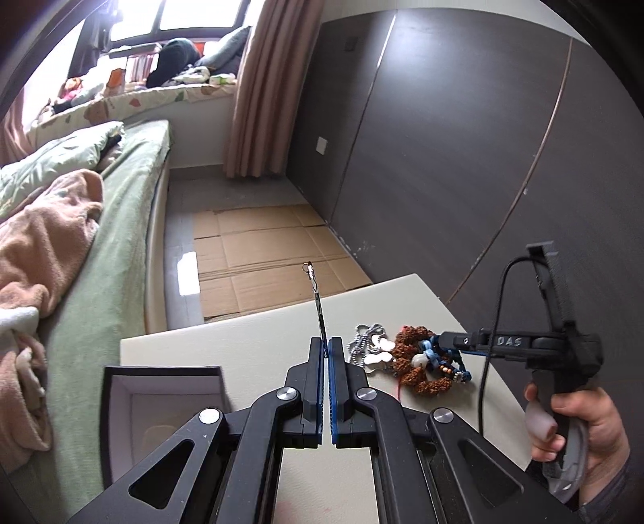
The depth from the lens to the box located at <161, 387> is 6 inches.
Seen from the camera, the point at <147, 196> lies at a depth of 20 inches.
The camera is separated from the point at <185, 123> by 43 inches.
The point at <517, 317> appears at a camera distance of 20 inches.
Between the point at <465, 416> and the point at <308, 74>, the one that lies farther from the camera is the point at <308, 74>.
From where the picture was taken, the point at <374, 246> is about 39 inches away.
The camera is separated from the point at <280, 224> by 47 inches.
